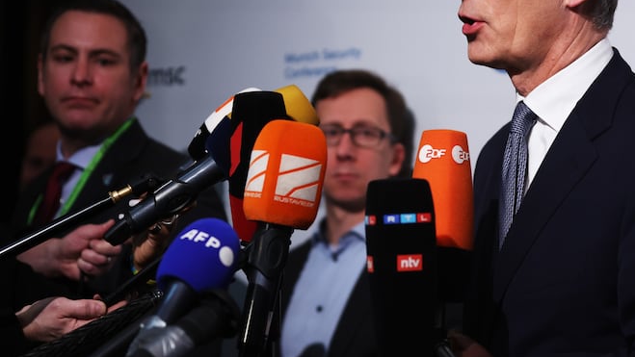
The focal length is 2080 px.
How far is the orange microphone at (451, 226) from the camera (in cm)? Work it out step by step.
Edges: (440, 129), (447, 303)
True size across the line of sight ≈ 17.8 cm
Size in pixels = √((447 - 440)² + (303 - 129)²) = 174 px
Distance from the camera = focal length · true size / size in pixels = 2080 · 17.8 / 174 = 212.8 cm
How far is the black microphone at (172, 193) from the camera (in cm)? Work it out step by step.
Edges: (110, 243), (220, 162)
True size across the line of sight ≈ 13.8 cm
Size in pixels = √((220 - 110)² + (243 - 162)²) = 137 px
Distance from the camera = focal length · true size / size in pixels = 2080 · 13.8 / 137 = 209.5 cm
